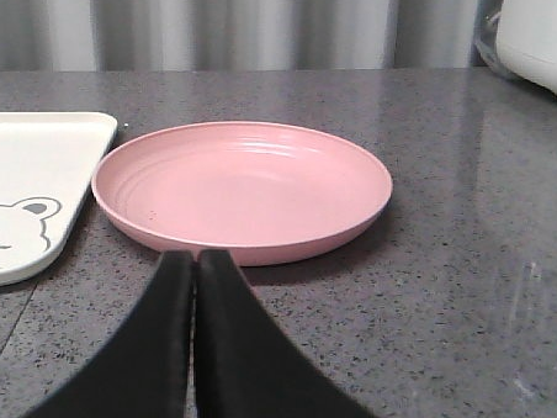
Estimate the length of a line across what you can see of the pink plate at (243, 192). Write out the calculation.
Physical span ≈ 18.4 cm
Edge pixels: (94, 192), (390, 192)
Span in the image = 390 − 94 = 296 px
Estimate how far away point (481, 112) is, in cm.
59.5
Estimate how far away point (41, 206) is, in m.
0.417
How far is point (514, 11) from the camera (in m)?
0.639
